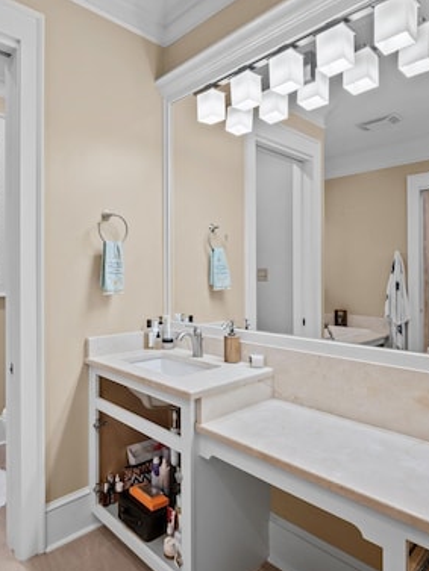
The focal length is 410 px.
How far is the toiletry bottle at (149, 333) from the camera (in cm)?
221.5
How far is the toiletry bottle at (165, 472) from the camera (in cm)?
182.1
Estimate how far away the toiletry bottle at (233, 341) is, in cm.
189.8
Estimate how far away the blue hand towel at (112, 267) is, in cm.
203.7
